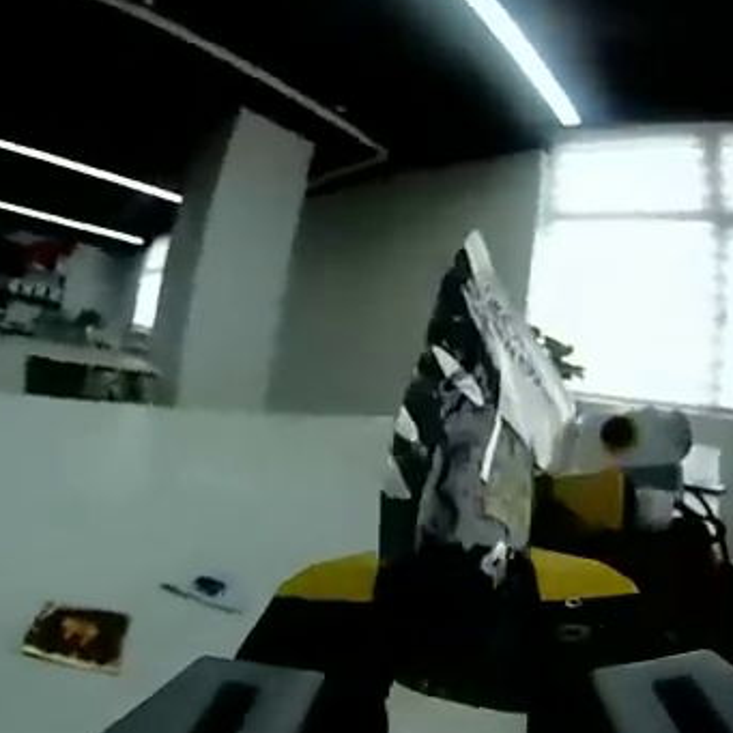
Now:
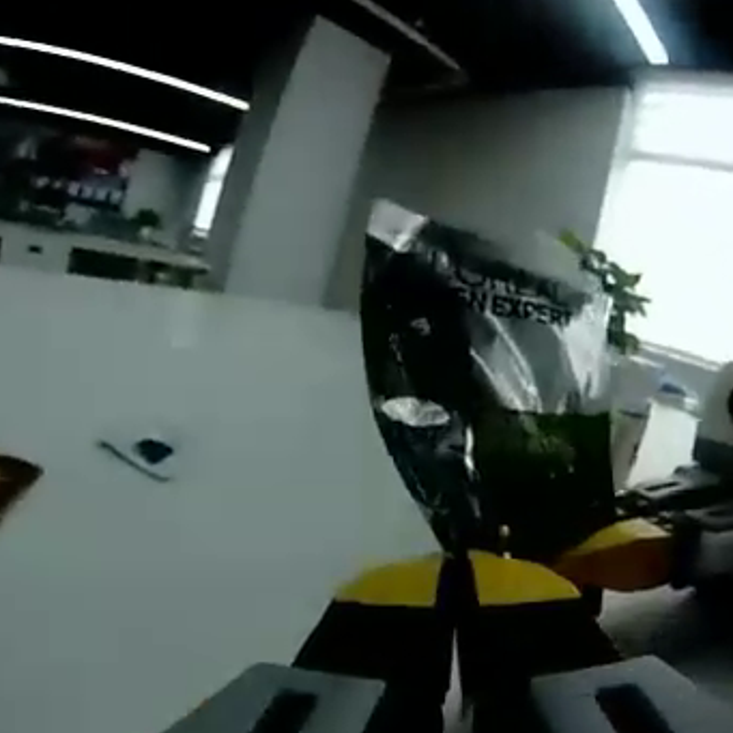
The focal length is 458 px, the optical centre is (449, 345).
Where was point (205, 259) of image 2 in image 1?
[152, 360]
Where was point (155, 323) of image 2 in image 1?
[144, 451]
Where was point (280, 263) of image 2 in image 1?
[225, 359]
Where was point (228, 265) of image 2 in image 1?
[178, 368]
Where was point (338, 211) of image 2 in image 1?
[276, 303]
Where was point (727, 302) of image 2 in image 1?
[662, 344]
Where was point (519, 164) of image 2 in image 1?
[446, 239]
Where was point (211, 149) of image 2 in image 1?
[144, 241]
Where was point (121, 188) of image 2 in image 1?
[59, 284]
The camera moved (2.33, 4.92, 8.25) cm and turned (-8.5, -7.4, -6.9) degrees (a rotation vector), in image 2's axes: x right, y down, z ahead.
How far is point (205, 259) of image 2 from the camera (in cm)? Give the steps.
Same point in image 1: (152, 360)
Lens distortion: too large to triangulate
Depth ≈ 281.4 cm
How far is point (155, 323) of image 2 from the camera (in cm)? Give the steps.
Same point in image 1: (144, 451)
Lens distortion: too large to triangulate
Depth ≈ 54.8 cm
